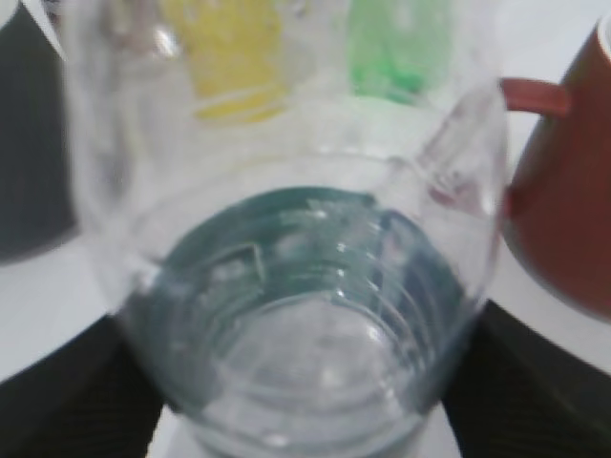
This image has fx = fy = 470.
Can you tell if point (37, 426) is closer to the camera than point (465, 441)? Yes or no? Yes.
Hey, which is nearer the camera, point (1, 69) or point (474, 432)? Comparing point (1, 69) and point (474, 432), the smaller distance from the camera belongs to point (474, 432).
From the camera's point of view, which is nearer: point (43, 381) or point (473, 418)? Of the two, point (43, 381) and point (473, 418), the one nearest the camera is point (43, 381).
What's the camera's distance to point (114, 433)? The range from the camera to point (114, 433) is 8.5 cm.
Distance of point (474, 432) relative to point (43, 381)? The distance of point (43, 381) from point (474, 432) is about 7.9 cm.
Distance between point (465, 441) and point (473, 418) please From point (465, 441) to point (473, 418) it is 0.7 cm.
